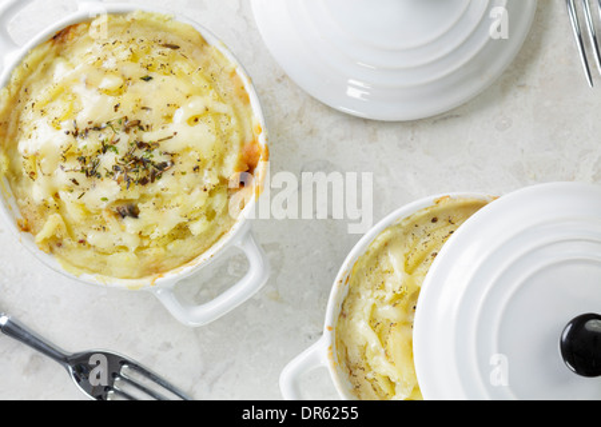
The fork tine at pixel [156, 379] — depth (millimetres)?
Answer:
449 millimetres from the camera.
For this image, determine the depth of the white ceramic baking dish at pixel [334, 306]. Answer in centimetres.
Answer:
Estimated at 42.3 centimetres.
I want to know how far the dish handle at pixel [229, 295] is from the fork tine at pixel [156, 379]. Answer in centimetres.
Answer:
Just about 5.7 centimetres.
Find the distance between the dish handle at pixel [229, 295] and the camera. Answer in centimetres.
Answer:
The camera is 41.6 centimetres from the dish handle at pixel [229, 295].
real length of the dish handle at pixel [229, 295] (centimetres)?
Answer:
3.9 centimetres.
